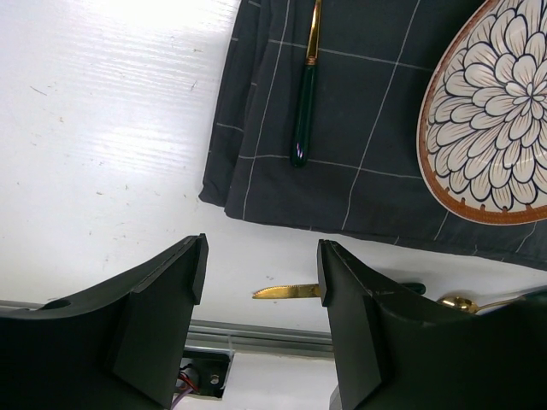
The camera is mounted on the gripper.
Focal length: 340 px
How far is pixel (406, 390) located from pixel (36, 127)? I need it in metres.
about 0.311 metres

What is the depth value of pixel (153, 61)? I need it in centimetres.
about 24.2 centimetres

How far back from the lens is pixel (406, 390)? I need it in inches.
about 2.4 inches

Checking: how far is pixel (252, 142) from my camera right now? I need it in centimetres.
about 26.5 centimetres

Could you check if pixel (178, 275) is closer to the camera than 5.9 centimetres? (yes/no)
no

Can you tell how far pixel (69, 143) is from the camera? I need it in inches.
about 10.8 inches

